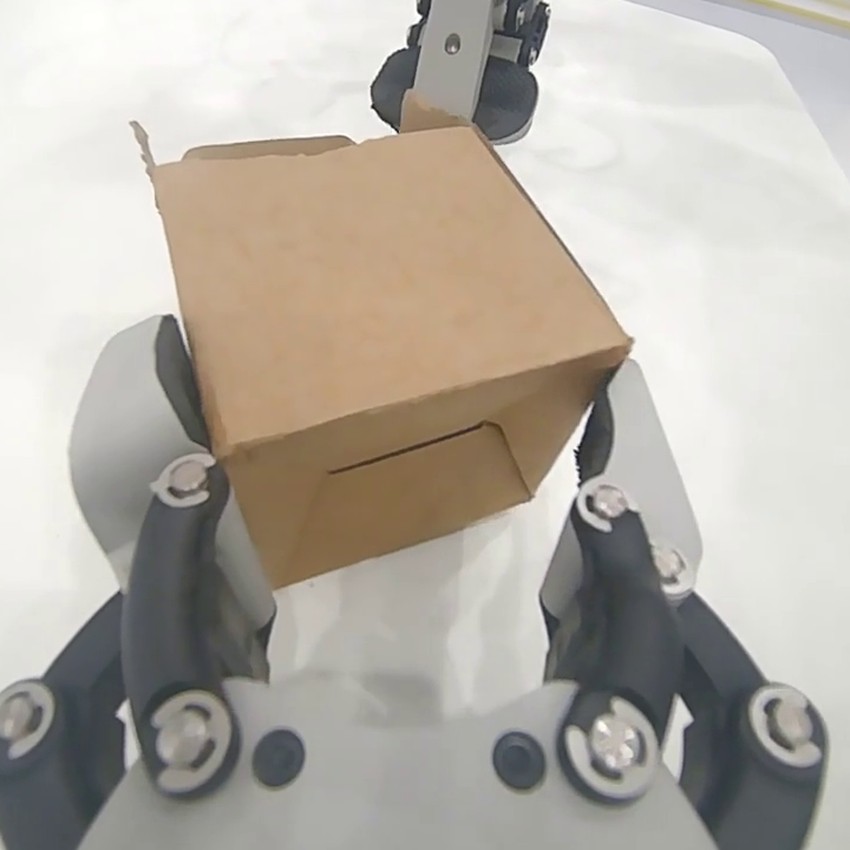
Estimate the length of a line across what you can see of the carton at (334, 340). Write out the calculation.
Actual span ≈ 8.1 cm
Edge pixels: (199, 383), (575, 264)
Span in the image = √((575 - 199)² + (383 - 264)²) = 394 px
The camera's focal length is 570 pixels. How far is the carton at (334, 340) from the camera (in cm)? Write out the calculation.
Depth = focal length × actual span / span in the image = 570 × 8.1 / 394 = 11.7 cm
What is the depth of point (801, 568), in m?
0.179
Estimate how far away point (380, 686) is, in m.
0.141
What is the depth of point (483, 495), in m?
0.142
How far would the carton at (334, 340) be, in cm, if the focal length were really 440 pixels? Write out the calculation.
Depth = focal length × actual span / span in the image = 440 × 8.1 / 394 = 9.0 cm
